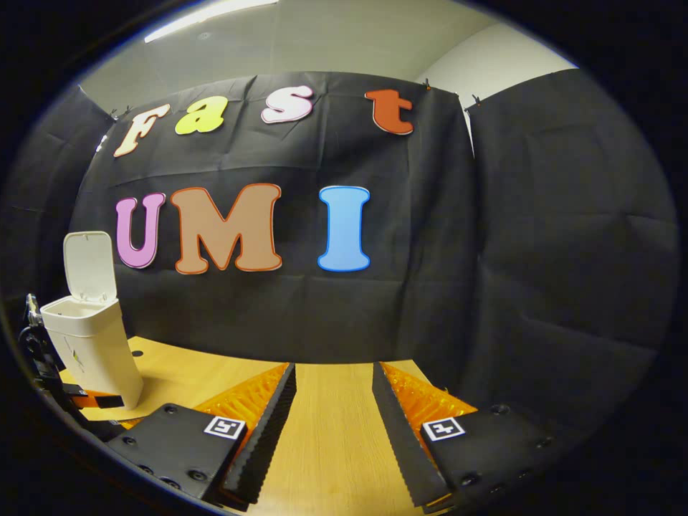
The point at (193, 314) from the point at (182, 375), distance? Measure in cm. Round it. 25 cm
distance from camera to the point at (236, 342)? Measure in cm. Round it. 67 cm
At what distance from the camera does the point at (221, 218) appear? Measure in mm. 652 mm
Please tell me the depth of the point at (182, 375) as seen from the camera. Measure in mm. 465 mm
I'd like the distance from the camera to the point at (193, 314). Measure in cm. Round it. 64 cm
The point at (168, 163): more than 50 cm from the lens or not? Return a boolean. True
